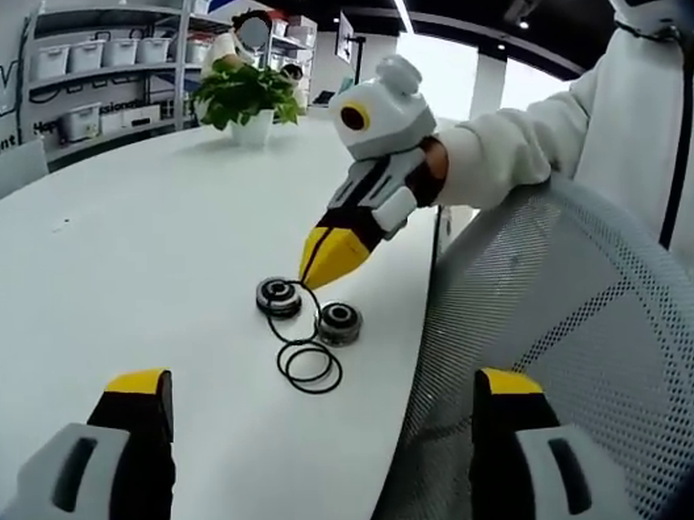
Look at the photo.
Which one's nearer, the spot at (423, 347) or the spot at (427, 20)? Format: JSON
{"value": "spot at (423, 347)"}
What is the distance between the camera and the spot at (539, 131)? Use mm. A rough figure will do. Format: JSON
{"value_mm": 231}
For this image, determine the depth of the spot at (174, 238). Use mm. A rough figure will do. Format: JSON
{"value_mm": 328}
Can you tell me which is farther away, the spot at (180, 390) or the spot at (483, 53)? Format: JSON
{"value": "spot at (483, 53)"}
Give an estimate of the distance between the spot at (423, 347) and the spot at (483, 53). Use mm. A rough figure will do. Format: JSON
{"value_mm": 6035}
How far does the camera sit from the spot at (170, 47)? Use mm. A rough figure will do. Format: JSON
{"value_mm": 1644}
